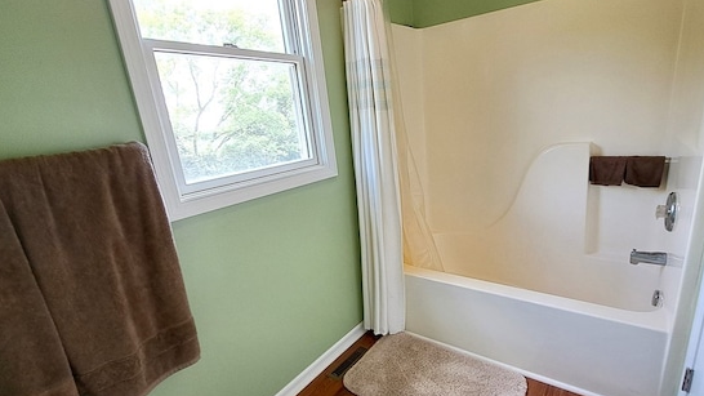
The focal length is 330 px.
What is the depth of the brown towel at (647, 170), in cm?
179.0
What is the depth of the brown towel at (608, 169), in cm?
189.7
